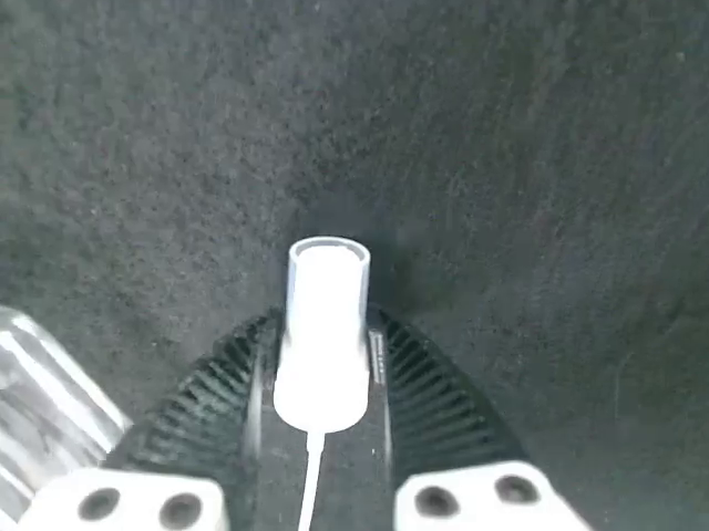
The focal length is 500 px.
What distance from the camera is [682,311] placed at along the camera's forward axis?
4.52 inches

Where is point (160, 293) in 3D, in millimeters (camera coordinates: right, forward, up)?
(-45, 120, -7)

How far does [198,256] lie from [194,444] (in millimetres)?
43

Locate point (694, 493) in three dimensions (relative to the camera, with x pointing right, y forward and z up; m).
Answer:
(0.103, 0.148, -0.069)

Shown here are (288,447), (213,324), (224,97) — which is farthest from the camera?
(288,447)

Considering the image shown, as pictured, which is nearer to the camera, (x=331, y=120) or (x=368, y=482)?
(x=331, y=120)

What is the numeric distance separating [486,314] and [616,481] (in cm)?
7.4

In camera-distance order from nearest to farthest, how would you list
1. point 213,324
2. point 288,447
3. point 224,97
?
point 224,97
point 213,324
point 288,447

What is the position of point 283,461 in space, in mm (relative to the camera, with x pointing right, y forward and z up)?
(-20, 152, -60)

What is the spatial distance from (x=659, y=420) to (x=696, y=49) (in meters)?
0.094

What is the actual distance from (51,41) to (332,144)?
5.5 centimetres

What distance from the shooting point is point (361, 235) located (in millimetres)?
110

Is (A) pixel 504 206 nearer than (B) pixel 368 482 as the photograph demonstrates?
Yes

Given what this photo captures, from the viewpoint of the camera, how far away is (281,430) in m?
0.146

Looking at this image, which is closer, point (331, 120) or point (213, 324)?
point (331, 120)

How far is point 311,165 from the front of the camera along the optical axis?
0.102 m

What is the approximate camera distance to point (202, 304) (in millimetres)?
121

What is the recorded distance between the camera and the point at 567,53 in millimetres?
89

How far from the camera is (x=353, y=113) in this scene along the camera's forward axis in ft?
0.315

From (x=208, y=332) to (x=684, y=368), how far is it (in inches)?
4.63

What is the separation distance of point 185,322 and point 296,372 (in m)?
0.032

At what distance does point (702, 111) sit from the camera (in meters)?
0.092

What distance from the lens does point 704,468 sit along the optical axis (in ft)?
0.466
